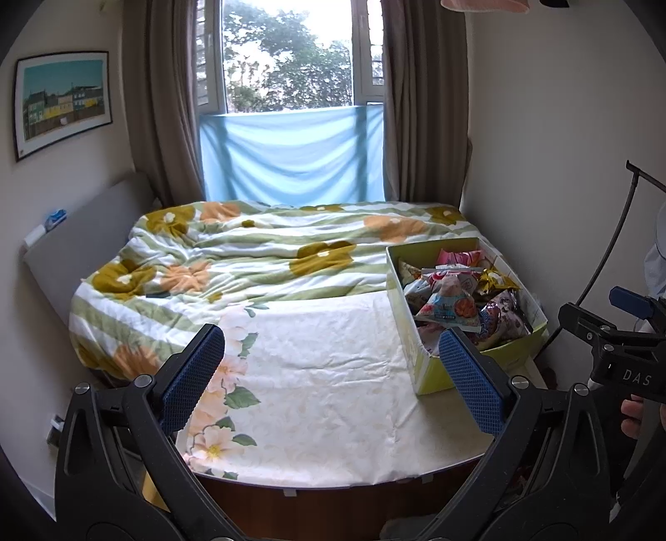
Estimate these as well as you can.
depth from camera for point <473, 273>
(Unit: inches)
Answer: 15.9 inches
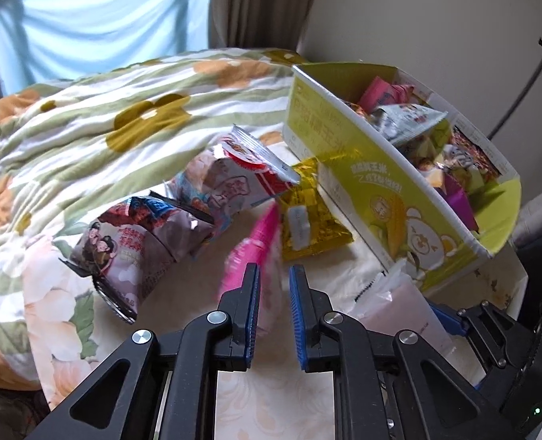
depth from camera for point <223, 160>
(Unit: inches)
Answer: 8.2 inches
